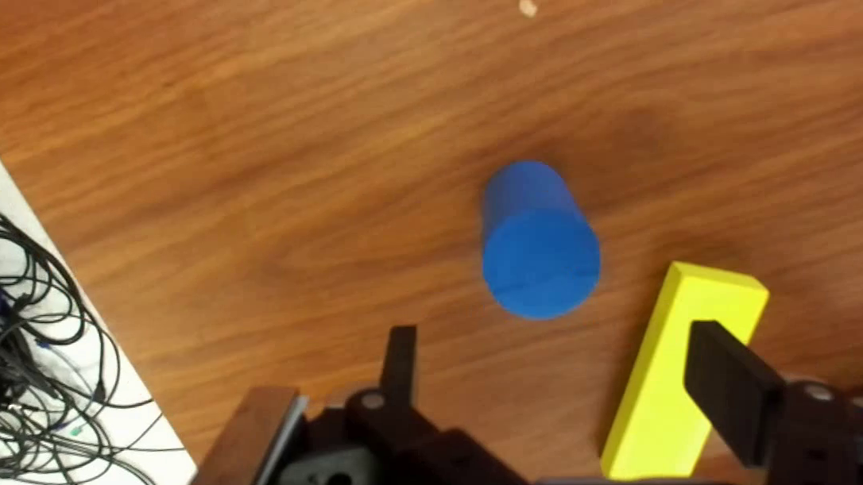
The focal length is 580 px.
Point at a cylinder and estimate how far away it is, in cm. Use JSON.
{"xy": [539, 254], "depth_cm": 17.3}
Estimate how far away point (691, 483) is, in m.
0.10
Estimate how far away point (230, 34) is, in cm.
19.2
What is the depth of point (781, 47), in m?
0.20
